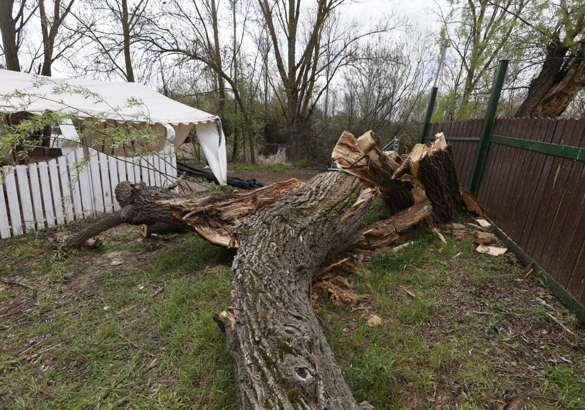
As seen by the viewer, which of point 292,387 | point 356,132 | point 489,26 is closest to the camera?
point 292,387

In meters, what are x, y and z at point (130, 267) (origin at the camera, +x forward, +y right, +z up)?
(3.30, -1.93, -0.75)

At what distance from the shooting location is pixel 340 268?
3109 millimetres

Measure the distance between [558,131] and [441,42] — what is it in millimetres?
9872

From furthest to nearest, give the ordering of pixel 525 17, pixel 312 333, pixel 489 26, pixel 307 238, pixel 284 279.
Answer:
pixel 489 26
pixel 525 17
pixel 307 238
pixel 284 279
pixel 312 333

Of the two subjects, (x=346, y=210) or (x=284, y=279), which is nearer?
(x=284, y=279)

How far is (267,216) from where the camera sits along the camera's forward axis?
2768 millimetres

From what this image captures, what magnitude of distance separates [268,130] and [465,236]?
13.7 metres

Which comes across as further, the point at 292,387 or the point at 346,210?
the point at 346,210

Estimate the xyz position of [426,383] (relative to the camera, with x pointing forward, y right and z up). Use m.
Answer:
(1.71, 0.83, -1.10)

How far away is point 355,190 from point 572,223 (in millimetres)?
1958

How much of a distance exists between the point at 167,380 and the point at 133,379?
22cm

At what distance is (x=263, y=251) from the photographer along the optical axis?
90.1 inches

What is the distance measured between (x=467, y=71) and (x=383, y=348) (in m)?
12.8

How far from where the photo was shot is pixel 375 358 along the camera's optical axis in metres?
1.86

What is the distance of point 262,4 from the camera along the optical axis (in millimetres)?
11703

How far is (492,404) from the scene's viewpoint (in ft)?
5.17

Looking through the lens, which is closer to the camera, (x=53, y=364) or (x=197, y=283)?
(x=53, y=364)

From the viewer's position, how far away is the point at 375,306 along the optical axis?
2.49m

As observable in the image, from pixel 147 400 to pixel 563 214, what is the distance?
11.8 ft

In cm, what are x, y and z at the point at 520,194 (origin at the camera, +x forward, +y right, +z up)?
(325, 267, 12)

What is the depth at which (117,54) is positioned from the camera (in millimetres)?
10352

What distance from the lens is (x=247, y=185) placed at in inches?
305
